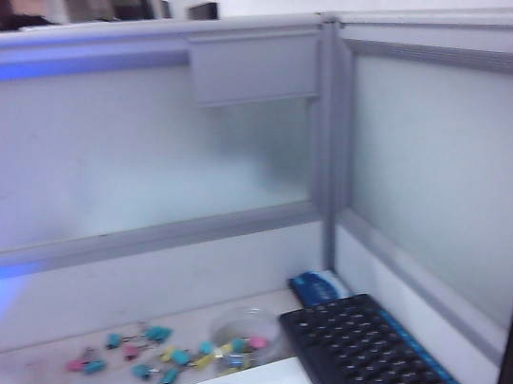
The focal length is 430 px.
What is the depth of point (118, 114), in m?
0.587
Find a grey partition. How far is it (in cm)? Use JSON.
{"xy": [145, 161], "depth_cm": 62.6}
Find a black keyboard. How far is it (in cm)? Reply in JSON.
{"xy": [382, 370], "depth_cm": 49.2}
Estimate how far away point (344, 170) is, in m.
0.683
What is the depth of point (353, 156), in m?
0.665
